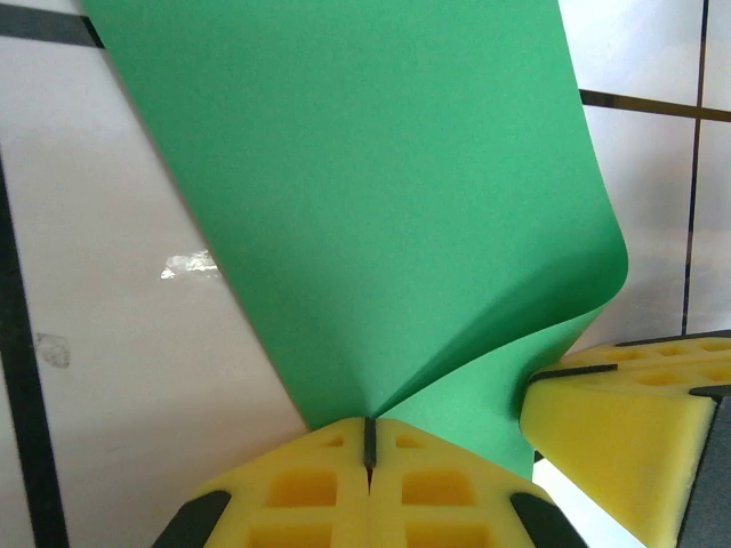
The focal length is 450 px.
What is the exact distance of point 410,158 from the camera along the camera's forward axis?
93 millimetres

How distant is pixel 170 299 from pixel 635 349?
12.3cm

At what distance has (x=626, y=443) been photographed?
0.315ft

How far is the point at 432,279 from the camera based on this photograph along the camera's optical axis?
0.099 metres

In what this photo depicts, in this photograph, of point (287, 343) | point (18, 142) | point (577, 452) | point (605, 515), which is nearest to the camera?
point (18, 142)

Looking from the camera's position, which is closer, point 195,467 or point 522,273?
point 195,467

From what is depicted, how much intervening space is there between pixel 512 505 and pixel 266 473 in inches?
1.42

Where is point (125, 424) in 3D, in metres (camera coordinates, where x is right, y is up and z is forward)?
(-0.038, -0.023, 0.071)

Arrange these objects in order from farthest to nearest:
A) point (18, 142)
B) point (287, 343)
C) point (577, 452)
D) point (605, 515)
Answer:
point (605, 515) > point (577, 452) > point (287, 343) > point (18, 142)

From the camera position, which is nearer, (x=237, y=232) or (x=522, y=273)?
(x=237, y=232)

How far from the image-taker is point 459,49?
9.7 cm

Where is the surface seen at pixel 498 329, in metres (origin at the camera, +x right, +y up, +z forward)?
(0.034, -0.013, 0.113)

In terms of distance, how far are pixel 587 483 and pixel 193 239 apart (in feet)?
0.326

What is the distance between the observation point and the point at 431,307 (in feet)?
0.329

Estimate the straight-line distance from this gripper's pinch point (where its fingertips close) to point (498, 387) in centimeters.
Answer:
3.9

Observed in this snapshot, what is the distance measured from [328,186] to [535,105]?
0.201 feet

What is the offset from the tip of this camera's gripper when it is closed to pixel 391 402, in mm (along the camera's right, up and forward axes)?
(5, 7, 4)

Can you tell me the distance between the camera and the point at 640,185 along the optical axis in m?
0.143

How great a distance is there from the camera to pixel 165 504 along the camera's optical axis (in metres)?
0.076

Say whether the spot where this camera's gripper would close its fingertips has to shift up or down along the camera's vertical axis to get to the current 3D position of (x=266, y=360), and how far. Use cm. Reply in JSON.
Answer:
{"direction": "up", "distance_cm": 1.9}

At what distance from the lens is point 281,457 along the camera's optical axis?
0.074 meters

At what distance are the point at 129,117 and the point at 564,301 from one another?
11.4cm

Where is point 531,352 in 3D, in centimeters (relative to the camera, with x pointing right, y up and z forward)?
(4.4, -2.0, 11.7)

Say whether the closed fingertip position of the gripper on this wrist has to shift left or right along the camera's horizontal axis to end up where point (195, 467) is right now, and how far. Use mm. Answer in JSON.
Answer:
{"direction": "left", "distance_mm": 30}

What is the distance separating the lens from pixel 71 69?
0.062 meters

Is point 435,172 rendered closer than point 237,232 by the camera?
No

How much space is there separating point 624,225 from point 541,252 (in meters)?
0.043
